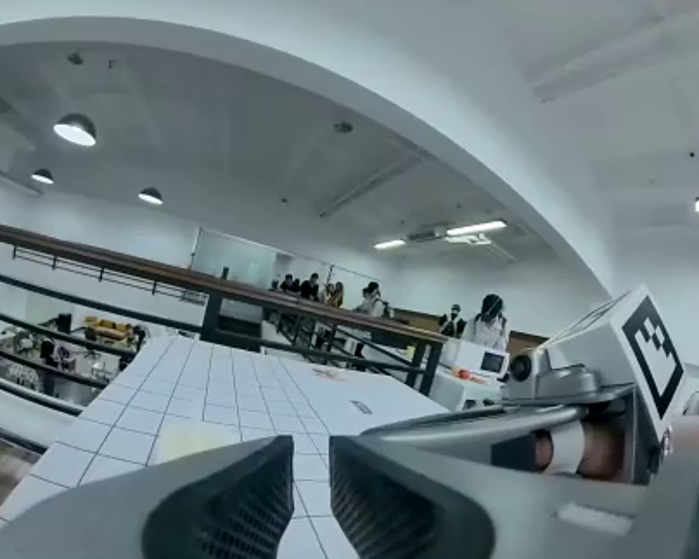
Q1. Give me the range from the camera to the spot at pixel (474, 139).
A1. About 1.62 meters.

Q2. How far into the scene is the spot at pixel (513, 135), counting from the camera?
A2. Maybe 1.86 meters.

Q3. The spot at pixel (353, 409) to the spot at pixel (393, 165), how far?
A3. Somewhere around 4.10 meters.

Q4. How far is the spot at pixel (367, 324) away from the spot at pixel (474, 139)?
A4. I get 1.42 meters.

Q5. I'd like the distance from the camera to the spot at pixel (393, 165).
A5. Approximately 4.07 meters.

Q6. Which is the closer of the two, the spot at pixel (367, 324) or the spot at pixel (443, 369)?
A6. Looks like the spot at pixel (367, 324).

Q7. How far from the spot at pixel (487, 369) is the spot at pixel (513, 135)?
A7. 1.93 meters or so.

